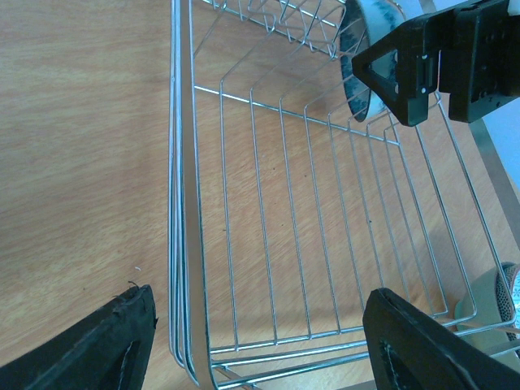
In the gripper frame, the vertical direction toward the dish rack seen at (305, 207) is down.
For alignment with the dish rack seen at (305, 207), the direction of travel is right.
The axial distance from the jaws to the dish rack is 0.20 meters.
